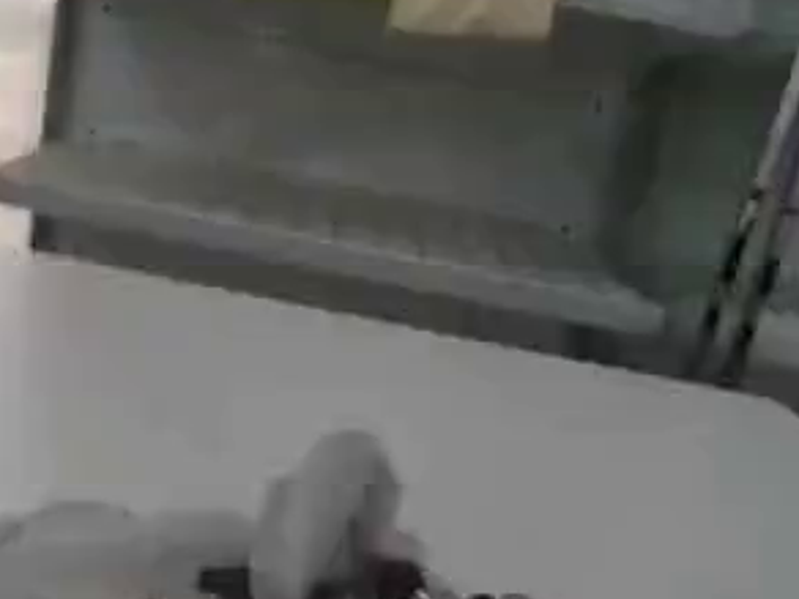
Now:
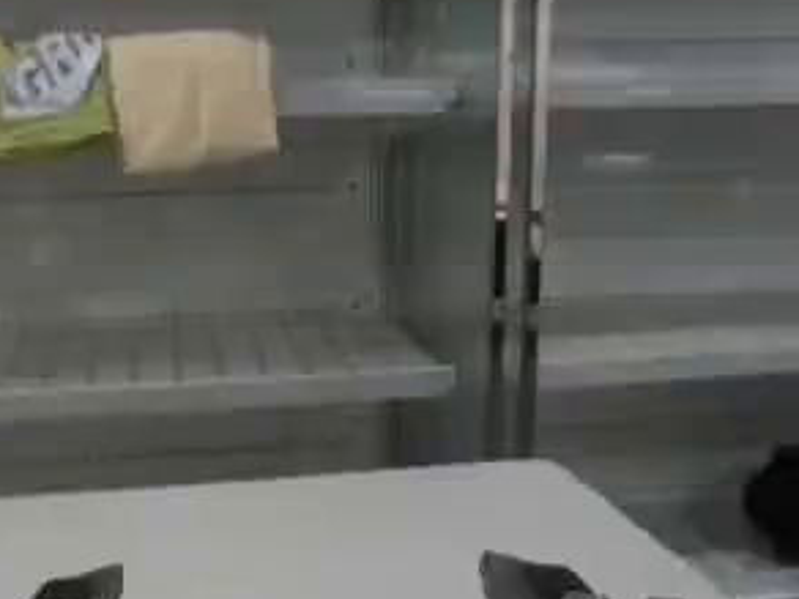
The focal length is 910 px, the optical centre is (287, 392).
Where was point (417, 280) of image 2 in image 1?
[642, 216]
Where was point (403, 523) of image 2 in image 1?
[614, 415]
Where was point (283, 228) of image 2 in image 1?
[516, 131]
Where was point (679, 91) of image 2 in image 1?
out of view
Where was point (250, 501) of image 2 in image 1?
[460, 357]
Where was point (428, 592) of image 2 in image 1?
[636, 477]
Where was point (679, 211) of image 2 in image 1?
out of view
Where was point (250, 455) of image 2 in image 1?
hidden
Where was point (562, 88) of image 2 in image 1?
out of view
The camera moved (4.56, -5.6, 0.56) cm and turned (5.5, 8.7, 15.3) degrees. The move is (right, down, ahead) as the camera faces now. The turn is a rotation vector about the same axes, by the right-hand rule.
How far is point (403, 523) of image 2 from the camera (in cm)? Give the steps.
In image 1: (614, 415)
Lens distortion: small
With the camera's turn undone = (614, 415) rotated by (-5.5, -8.7, -15.3) degrees = (473, 433)
Disparity in y = 433 - 523 = -90 px
Pixels from centre = 433 - 392 = 41 px
Depth = (focal length · move down - pixels from centre · move ahead) / disparity = (910 · (-5.6) - 41 · 0.56) / (-90) = (-5096 - 22.96) / (-90) = -5118.96 / (-90) = 56.9 cm
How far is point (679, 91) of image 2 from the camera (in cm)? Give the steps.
In image 1: out of view, so can't triangulate
Depth ≈ 120.5 cm
